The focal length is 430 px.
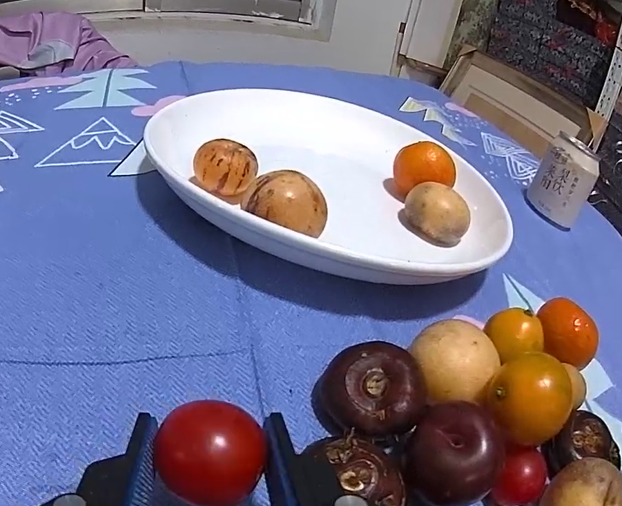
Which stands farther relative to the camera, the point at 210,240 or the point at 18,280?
the point at 210,240

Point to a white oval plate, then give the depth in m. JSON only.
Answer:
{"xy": [353, 261], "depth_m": 0.185}

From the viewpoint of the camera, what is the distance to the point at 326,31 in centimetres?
136.5

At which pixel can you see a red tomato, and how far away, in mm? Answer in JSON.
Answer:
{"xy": [210, 453], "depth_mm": 93}

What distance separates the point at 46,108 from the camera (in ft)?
1.113

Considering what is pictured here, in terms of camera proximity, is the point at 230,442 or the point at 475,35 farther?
the point at 475,35

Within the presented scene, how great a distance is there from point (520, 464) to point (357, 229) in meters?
0.165

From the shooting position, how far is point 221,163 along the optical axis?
0.750ft

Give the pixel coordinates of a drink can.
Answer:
(564, 189)

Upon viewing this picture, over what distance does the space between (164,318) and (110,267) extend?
0.045m

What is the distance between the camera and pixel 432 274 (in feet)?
0.648

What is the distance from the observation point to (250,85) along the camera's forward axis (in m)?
0.469

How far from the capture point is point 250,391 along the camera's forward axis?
0.159 meters

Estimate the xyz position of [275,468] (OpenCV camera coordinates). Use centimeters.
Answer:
(-0.7, 5.2, 9.4)

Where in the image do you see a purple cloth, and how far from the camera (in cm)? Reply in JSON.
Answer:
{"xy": [39, 40], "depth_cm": 76.3}

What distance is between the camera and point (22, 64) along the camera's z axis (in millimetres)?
770

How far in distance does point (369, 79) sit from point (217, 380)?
23.39 inches

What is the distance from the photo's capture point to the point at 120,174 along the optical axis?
0.874 ft

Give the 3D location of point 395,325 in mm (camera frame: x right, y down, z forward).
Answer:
(44, 36, 214)

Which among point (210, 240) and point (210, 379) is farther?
point (210, 240)

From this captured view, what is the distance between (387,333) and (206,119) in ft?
0.709
